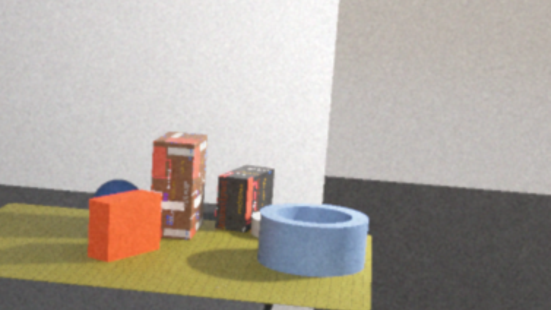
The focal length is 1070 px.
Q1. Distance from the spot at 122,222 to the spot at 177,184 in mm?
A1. 105 mm

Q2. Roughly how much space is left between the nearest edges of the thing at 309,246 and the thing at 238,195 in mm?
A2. 71 mm

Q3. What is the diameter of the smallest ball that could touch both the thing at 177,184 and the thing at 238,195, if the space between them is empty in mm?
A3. 15 mm

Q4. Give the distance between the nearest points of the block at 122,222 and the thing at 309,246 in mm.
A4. 99 mm

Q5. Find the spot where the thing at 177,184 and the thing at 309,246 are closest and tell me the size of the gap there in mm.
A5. 82 mm

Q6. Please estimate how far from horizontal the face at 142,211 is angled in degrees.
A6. 90 degrees

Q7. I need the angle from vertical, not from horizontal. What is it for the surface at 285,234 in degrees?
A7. 0 degrees

